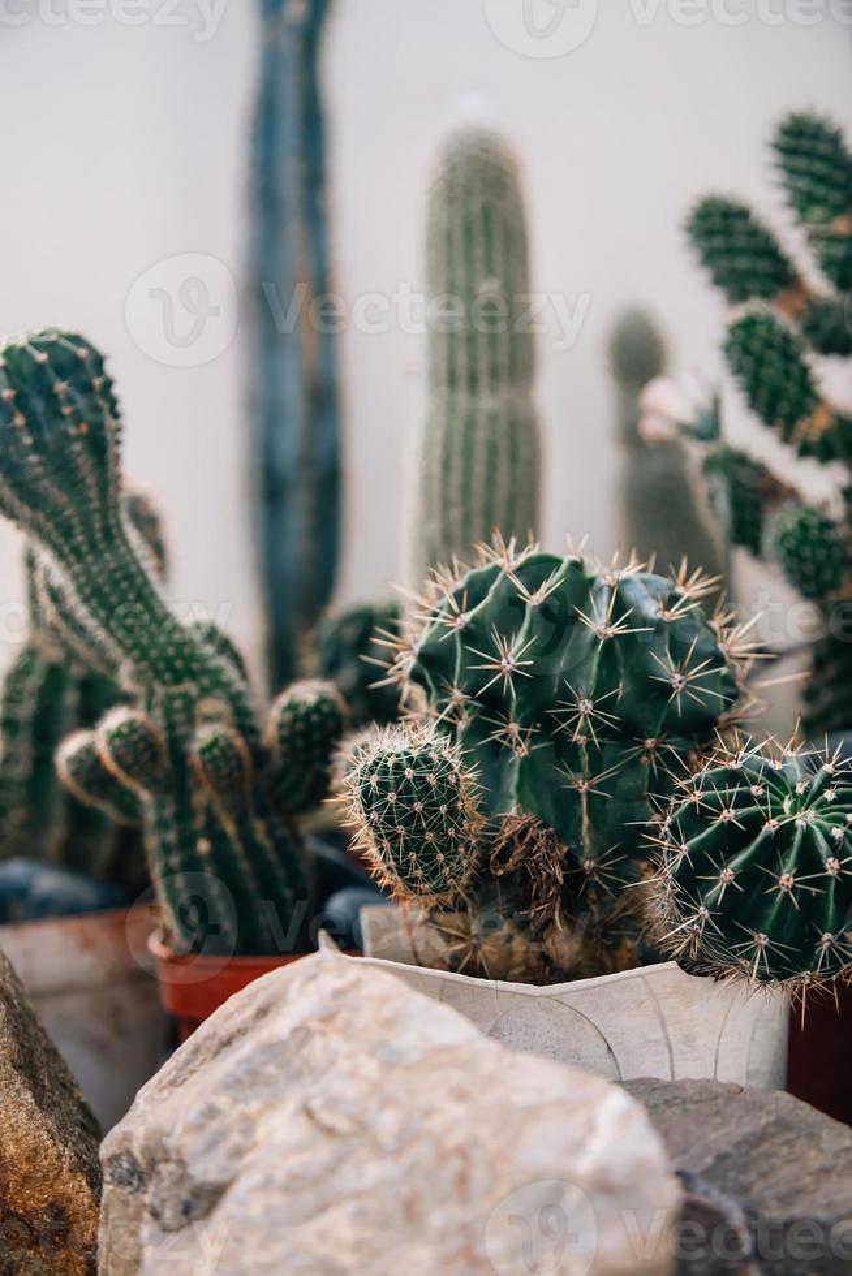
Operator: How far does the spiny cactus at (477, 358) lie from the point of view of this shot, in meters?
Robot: Somewhere near 0.755 meters.
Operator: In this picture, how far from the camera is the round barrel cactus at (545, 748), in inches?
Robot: Approximately 21.7 inches.
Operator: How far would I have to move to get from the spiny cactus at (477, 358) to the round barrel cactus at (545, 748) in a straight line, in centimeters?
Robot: Looks like 25.0 centimeters.
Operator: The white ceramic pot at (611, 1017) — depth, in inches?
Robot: The depth is 21.0 inches.
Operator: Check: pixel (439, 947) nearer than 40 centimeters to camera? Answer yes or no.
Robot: No.
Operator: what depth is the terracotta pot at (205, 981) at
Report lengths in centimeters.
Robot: It's roughly 62.1 centimeters from the lens.
